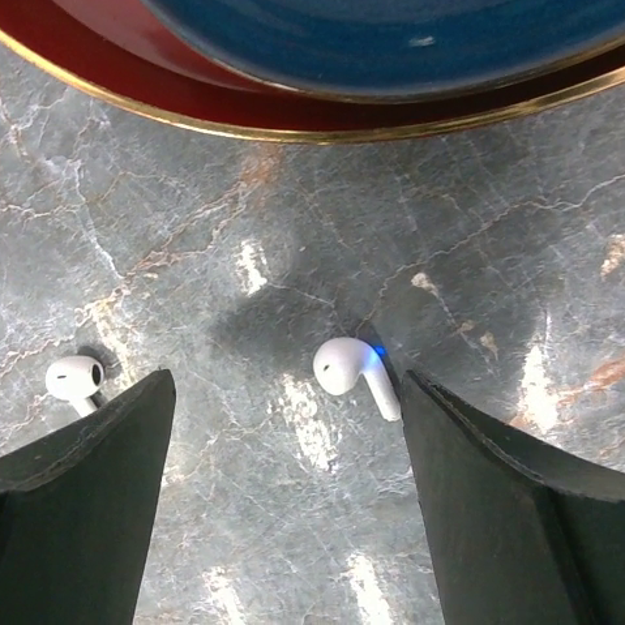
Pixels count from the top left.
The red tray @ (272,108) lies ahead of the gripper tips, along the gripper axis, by 34 millimetres.
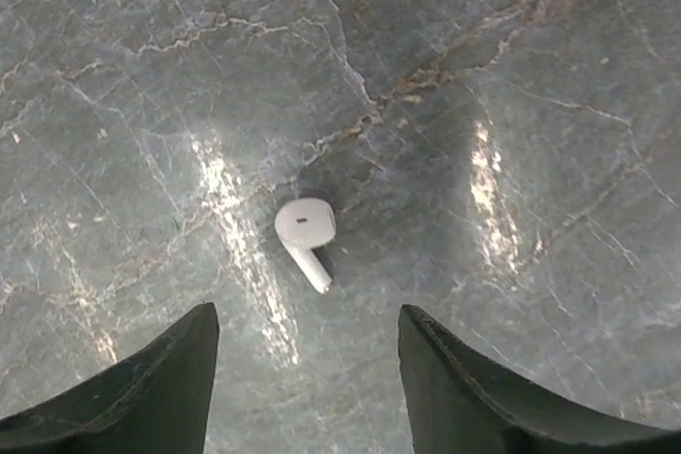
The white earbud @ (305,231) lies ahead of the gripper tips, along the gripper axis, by 26 millimetres.
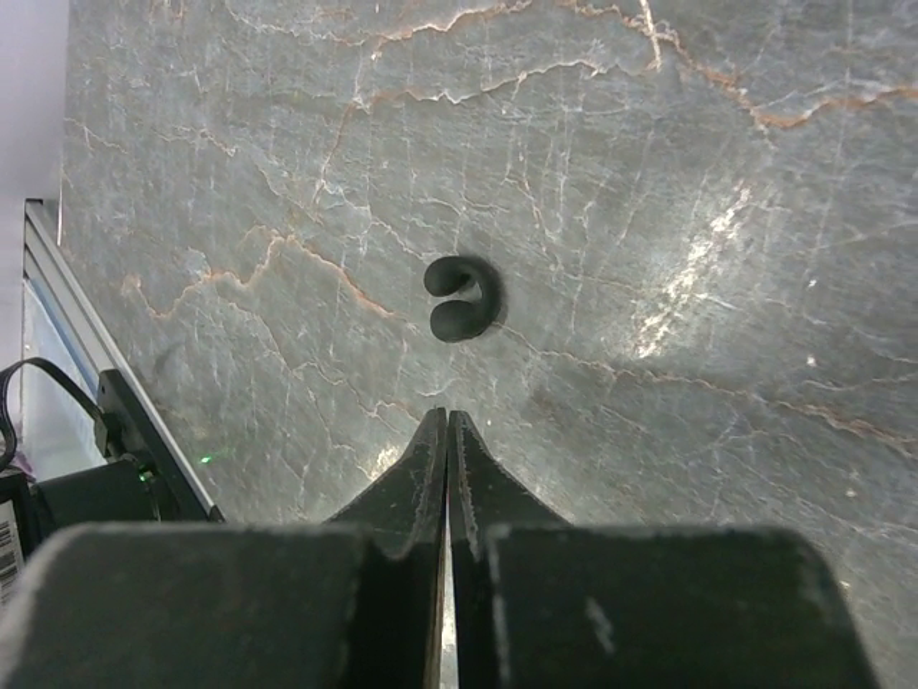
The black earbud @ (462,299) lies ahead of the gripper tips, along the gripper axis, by 48 millimetres.
